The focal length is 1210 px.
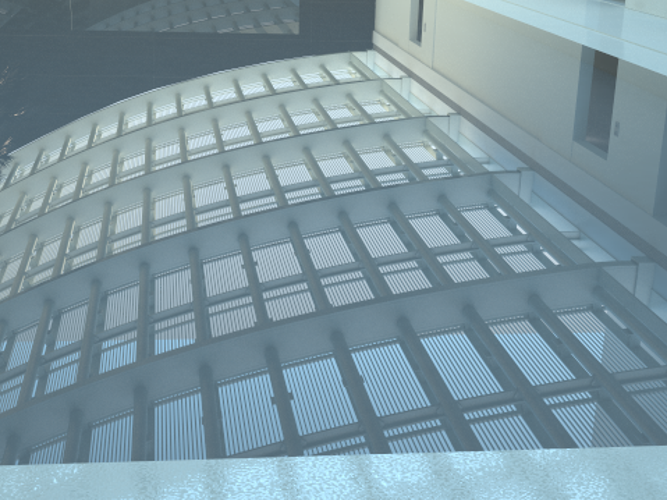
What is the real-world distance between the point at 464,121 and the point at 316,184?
2.43 m

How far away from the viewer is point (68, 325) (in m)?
4.51

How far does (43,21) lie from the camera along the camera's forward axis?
14.7m

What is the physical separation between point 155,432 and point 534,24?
532 inches

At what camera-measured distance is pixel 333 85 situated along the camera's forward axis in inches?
414

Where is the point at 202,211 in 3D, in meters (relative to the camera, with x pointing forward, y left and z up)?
(6.23, 0.67, 0.19)

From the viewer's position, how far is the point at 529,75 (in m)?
11.5

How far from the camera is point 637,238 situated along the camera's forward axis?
5977mm

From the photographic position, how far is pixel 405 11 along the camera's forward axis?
1747 centimetres

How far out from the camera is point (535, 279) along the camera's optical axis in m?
5.27

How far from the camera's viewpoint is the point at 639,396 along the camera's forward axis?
402 cm

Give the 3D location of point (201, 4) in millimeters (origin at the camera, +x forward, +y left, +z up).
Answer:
(17466, 1853, 3405)

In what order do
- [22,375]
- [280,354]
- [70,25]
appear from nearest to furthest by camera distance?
[22,375], [280,354], [70,25]

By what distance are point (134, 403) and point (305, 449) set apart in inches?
24.8

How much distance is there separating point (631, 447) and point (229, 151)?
4546mm

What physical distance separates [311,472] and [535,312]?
173 centimetres

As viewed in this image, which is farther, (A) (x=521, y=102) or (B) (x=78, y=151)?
(A) (x=521, y=102)

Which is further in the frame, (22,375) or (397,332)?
(397,332)

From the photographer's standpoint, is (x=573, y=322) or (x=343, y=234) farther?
(x=343, y=234)

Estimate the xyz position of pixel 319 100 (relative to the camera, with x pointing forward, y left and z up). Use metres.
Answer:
(9.71, 0.11, 1.16)

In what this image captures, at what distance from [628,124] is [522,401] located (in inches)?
220

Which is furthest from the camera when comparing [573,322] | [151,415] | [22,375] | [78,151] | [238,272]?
[78,151]

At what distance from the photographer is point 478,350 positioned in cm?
439
